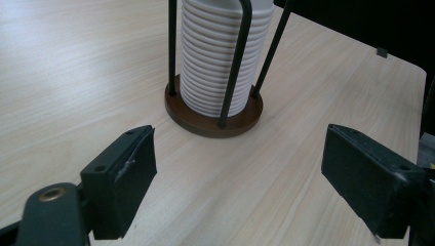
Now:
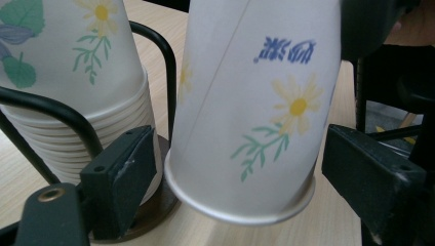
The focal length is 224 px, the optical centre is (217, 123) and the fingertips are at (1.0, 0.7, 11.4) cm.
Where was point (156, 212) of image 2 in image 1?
[246, 121]
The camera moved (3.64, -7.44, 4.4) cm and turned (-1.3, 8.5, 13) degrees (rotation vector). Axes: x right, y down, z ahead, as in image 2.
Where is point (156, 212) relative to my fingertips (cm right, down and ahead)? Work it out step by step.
Match in image 1: (246, 121)
Lens distortion: small
Without the rotation = (246, 121) rotated by (1.3, -8.5, -13) degrees = (211, 113)
Shift in y = 113 - 212 = -99 px
Pixels from centre = 113 - 123 = -10 px
Depth = (focal length * move down - pixels from centre * move ahead) / shift = (224 * (-7.44) - (-10) * 4.4) / (-99) = (-1666.56 - (-44)) / (-99) = -1622.56 / (-99) = 16.4 cm
Right of the camera ~ -4.6 cm
Down from the camera ~ 6.7 cm
From the fingertips = (right, down, depth) - fingertips = (-4.6, 6.7, 16.4) - (1.0, 0.7, 11.4) = (-5.6, 6.0, 5.0) cm
Would closing now pinch that exact spot? no
